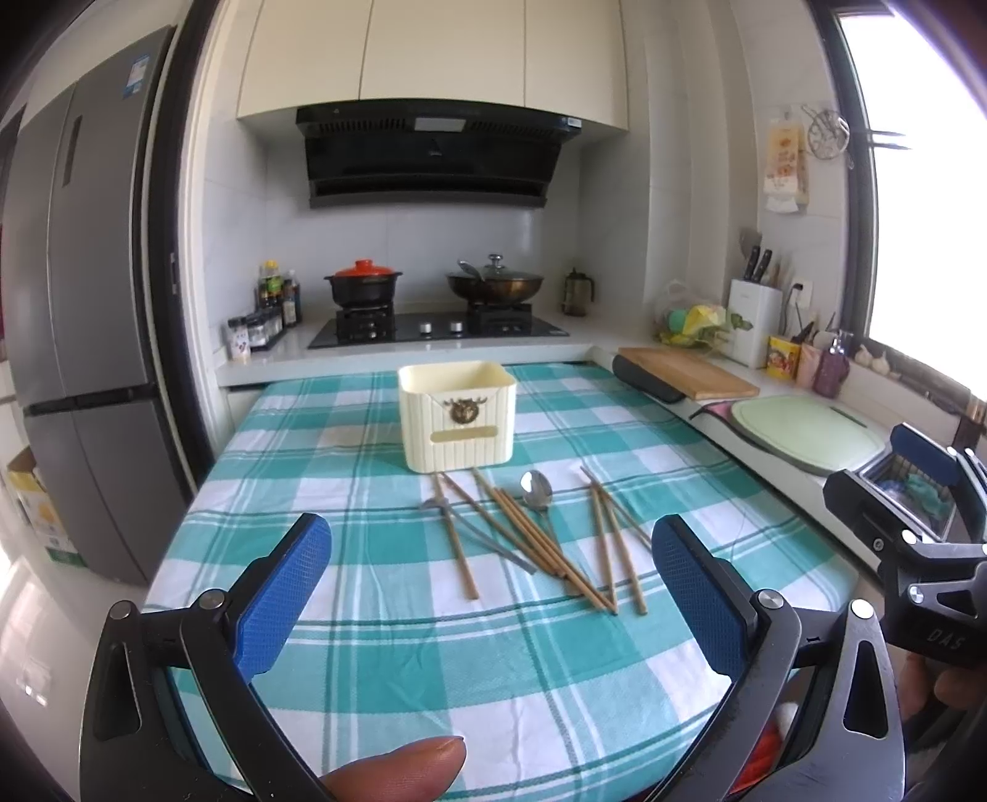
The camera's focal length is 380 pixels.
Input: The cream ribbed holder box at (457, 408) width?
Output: 16.0 cm
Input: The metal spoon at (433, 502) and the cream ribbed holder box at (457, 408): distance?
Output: 12.9 cm
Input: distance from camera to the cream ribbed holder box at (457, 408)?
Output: 51.0 cm
